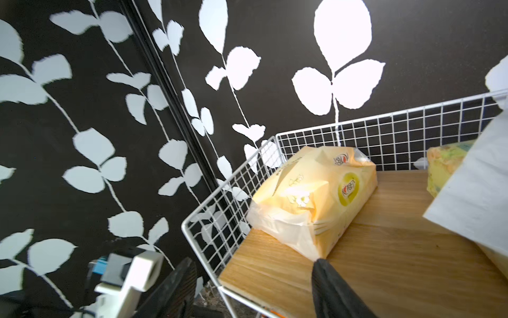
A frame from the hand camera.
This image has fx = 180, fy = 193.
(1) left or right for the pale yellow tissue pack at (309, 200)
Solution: right
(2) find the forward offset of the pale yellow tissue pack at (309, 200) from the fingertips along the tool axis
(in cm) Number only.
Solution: 6.5
